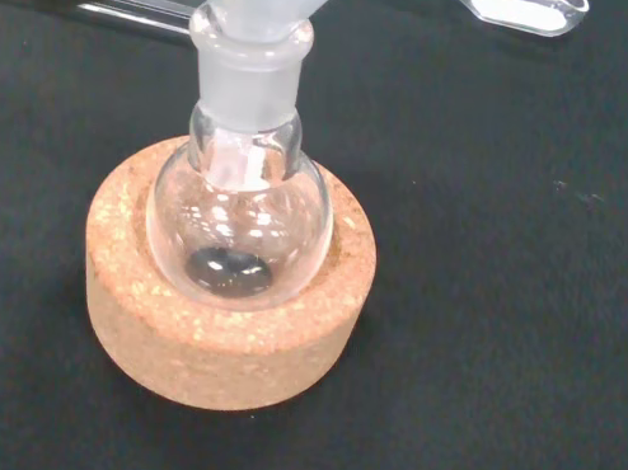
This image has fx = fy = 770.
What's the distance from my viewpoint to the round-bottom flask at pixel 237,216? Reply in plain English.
Estimated at 189 mm.
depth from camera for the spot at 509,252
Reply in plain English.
I'd say 271 mm.
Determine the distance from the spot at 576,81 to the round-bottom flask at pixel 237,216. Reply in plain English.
Estimated: 221 mm.
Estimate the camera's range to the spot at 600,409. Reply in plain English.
The spot at 600,409 sits about 234 mm away.
